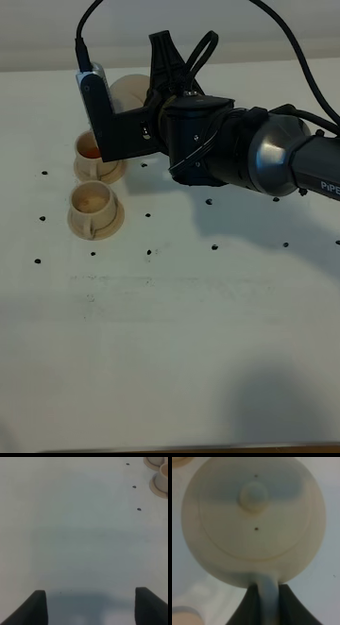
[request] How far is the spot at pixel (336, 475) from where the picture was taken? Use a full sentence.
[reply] From where the picture was taken, the spot at pixel (336, 475) is about 28.9 cm away.
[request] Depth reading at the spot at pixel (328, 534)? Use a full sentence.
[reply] The camera is separated from the spot at pixel (328, 534) by 30.9 cm.
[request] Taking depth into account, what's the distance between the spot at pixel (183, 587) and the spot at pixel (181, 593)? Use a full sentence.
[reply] As the crow flies, the spot at pixel (183, 587) to the spot at pixel (181, 593) is 0.7 cm.
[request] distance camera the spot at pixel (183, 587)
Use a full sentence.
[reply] The range from the camera to the spot at pixel (183, 587) is 23.0 cm.
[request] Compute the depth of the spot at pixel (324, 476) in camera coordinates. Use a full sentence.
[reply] From the viewpoint of this photo, the spot at pixel (324, 476) is 28.9 cm away.
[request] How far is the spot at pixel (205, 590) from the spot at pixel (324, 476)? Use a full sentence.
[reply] From the spot at pixel (205, 590) to the spot at pixel (324, 476) it is 21.4 cm.
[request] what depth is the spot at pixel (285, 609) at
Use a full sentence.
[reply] The spot at pixel (285, 609) appears at a camera distance of 9.0 cm.
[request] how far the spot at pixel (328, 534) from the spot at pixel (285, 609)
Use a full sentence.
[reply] The spot at pixel (328, 534) and the spot at pixel (285, 609) are 24.1 cm apart.
